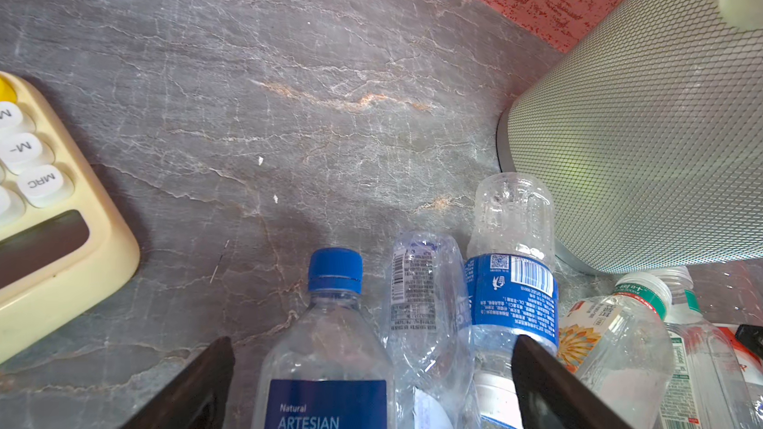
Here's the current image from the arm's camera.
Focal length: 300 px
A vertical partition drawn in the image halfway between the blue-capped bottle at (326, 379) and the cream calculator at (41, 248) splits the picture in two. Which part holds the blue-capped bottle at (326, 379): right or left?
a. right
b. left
a
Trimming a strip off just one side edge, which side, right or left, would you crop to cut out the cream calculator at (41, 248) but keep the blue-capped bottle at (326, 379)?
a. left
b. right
a
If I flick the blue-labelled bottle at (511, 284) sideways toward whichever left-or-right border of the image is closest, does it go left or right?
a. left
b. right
b
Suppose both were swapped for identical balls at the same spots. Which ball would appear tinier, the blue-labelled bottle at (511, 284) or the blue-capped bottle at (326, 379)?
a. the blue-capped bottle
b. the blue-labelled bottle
b
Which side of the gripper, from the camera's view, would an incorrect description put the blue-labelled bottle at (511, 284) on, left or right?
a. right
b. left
b
